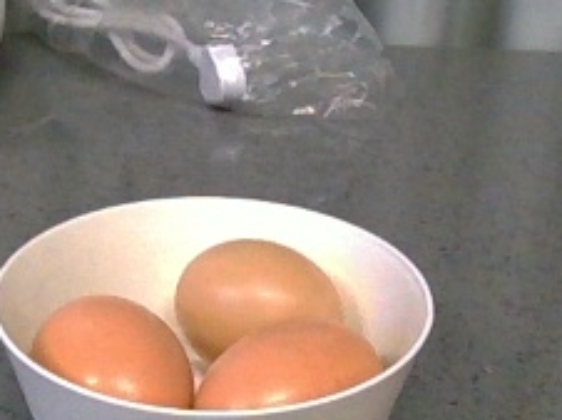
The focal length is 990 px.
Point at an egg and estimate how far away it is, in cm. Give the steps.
Position in the image: (110, 346)
Endpoints: (45, 323), (193, 372)
Size in the image = √((193 − 45)² + (372 − 323)²) = 156 px
Physical size ≈ 4.2 cm
Depth = focal length × physical size ÷ size in the image = 990 × 4.2 ÷ 156 = 26.7 cm
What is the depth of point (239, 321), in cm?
28.3
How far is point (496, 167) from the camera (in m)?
0.484
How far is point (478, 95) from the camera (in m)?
0.584
